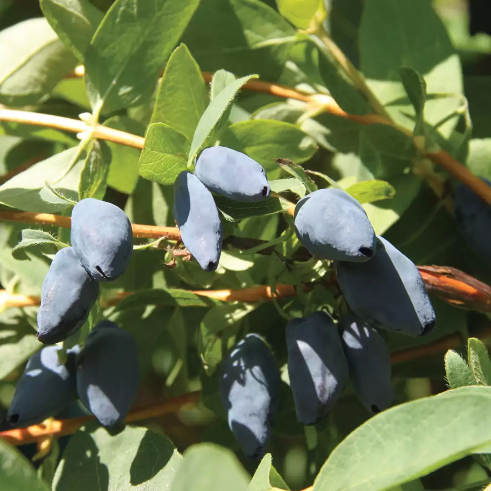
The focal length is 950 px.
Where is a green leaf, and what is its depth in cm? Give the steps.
Pixel: (165, 299)
Edges: (118, 302), (220, 302)
Apparent size = 220 - 118 = 102 px
Physical size ≈ 2.1 cm
Distance = focal length × physical size / apparent size = 950 × 2.1 / 102 = 19.6 cm
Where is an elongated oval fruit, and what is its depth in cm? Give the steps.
Pixel: (250, 393)
Edges: (249, 333), (251, 458)
Apparent size = √((251 - 249)² + (458 - 333)²) = 125 px
Physical size ≈ 2.4 cm
Distance = focal length × physical size / apparent size = 950 × 2.4 / 125 = 18.2 cm
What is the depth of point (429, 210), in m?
0.218
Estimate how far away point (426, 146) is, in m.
0.206
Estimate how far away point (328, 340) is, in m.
0.177
